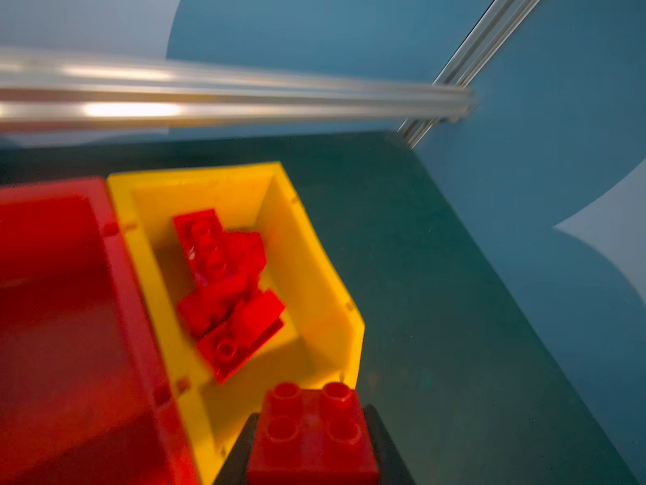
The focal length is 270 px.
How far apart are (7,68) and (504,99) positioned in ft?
1.76

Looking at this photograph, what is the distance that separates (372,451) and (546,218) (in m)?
0.46

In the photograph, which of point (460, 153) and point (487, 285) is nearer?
point (487, 285)

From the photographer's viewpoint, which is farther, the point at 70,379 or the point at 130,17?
the point at 130,17

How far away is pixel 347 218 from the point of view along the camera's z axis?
33.7cm

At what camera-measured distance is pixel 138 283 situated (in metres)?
0.13

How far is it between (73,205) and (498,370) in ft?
1.44

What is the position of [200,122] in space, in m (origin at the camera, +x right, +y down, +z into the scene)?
(-0.107, -0.095, 0.233)

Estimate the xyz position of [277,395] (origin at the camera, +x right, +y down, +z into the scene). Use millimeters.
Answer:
(-14, 43, 77)

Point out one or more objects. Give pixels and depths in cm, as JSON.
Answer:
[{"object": "small red brick", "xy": [312, 437], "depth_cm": 6.9}, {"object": "yellow bin", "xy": [314, 269], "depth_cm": 19.5}]

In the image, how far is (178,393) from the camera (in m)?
0.12

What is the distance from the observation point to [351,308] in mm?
184

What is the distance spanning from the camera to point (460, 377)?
304mm

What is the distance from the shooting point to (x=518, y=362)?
358 mm

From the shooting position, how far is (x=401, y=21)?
34.1cm

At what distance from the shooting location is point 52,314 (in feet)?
0.54

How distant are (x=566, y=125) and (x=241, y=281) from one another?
45.6 cm
